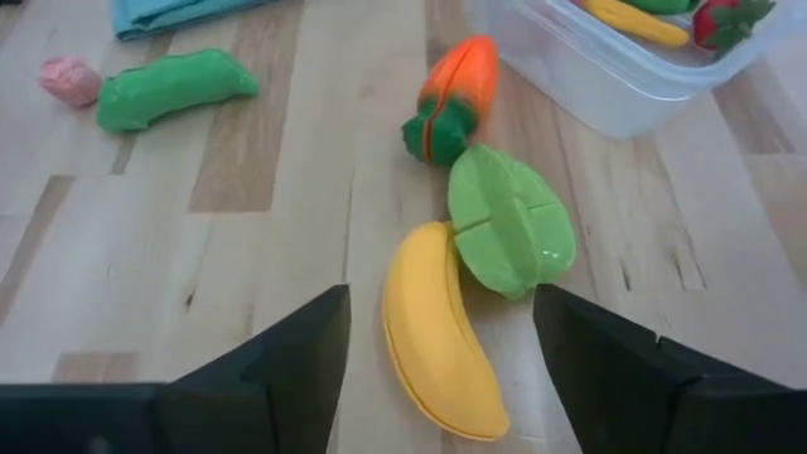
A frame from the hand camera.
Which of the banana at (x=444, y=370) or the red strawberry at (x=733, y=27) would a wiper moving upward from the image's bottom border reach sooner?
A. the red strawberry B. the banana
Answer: B.
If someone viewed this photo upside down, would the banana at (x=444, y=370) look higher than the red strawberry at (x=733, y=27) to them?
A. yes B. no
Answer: A.
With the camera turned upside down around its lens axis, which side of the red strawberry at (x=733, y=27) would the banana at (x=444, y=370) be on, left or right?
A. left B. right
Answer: B.
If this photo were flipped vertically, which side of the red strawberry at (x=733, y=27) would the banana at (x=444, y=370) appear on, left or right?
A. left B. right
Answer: A.
